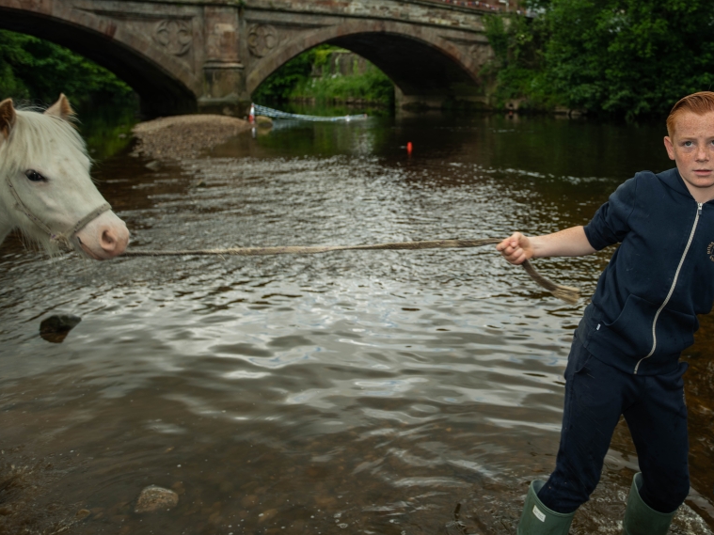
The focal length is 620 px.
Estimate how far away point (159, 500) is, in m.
2.994
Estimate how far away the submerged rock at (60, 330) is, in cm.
508.6
